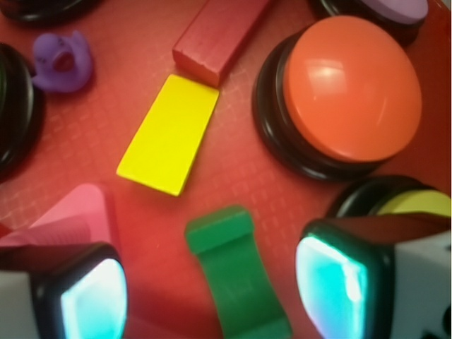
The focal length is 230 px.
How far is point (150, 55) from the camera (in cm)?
13.0
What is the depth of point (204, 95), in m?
0.125
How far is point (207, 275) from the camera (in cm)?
11.2
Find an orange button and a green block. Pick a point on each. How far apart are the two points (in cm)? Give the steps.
Orange button: at (352, 90), depth ≈ 9.9 cm
Green block: at (219, 236), depth ≈ 9.8 cm
Gap across the image ≈ 8.7 cm
Depth gap = 9.9 - 9.8 = 0.1 cm
Distance = √(gap across the image² + depth gap²) = √(8.7² + 0.1²) = 8.7 cm
